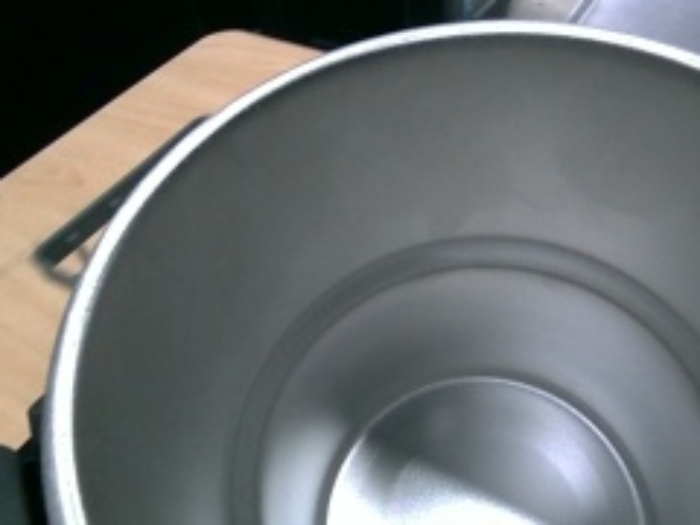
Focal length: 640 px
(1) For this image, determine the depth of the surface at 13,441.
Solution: The depth is 29.9cm.
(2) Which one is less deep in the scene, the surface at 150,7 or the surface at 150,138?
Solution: the surface at 150,138
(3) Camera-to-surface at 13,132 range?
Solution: 107.0cm.
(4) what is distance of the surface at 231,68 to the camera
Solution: Close to 50.0cm.
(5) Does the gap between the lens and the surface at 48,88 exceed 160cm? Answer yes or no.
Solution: no
